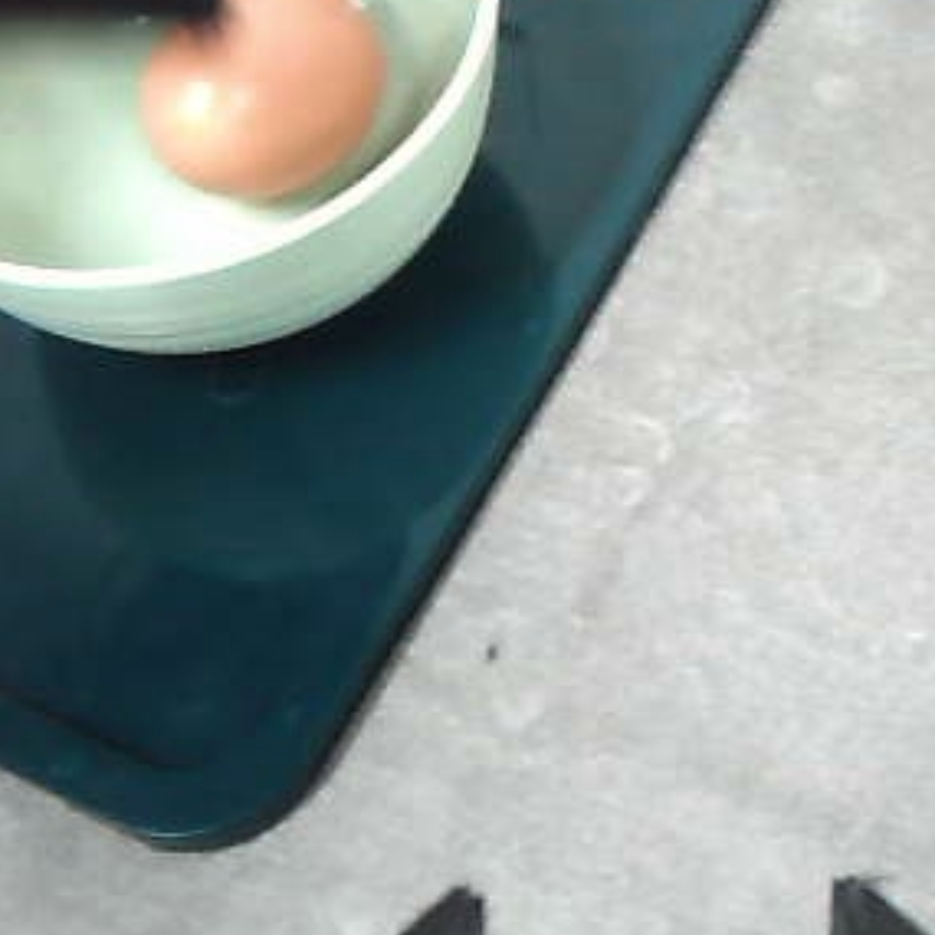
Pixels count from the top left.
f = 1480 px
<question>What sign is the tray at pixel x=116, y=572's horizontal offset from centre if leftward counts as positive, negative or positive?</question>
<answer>Positive.</answer>
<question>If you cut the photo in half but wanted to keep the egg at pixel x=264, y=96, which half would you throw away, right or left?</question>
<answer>Right.</answer>
